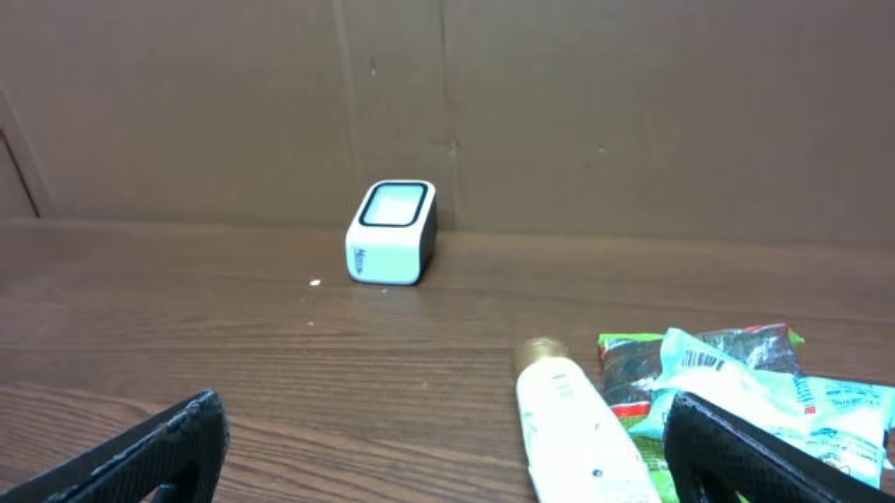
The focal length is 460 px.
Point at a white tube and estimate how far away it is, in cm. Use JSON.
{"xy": [585, 463], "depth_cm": 25.4}
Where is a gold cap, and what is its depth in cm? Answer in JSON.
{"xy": [539, 348], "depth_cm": 33.8}
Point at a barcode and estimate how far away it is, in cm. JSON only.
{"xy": [697, 358], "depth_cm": 27.9}
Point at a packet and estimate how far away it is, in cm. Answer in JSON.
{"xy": [825, 414], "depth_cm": 22.9}
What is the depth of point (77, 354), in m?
0.451
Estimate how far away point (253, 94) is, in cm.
67.3
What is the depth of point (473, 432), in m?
0.328
